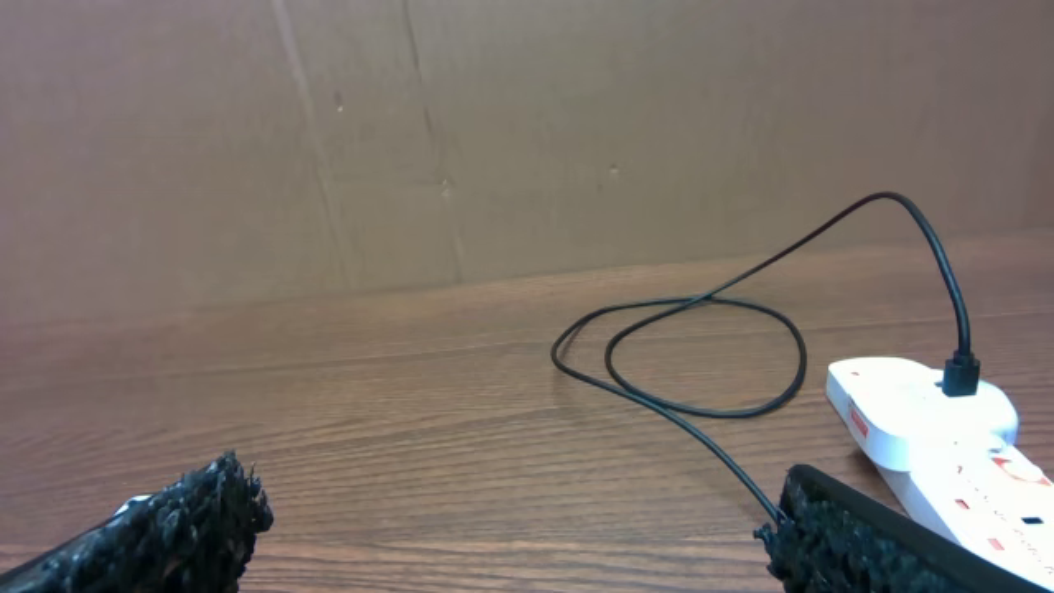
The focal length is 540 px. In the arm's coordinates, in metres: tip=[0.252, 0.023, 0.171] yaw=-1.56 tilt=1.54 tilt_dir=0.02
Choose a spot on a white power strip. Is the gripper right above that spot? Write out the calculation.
White power strip: at (972, 488)
Where the gripper would land: below the picture
Gap right in the picture ≈ 0.199 m
Gap up in the picture ≈ 0.124 m
Picture right, in the arm's axes = (cos(yaw), sin(yaw)) = (cos(-1.56), sin(-1.56)) = (0.011, -1.000)
Picture up, in the arm's axes = (-sin(yaw), cos(yaw)) = (1.000, 0.011)
Move = gap right · picture right + gap up · picture up = 0.199 · (0.011, -1.000) + 0.124 · (1.000, 0.011) = (0.126, -0.198) m
Target = tip + move = (0.252, 0.023) + (0.126, -0.198) = (0.378, -0.175) m
Length of the move = √(0.126² + (-0.198)²) = 0.235 m
Lined up (within 0.02 m)? 0.235 ≥ 0.02, so no
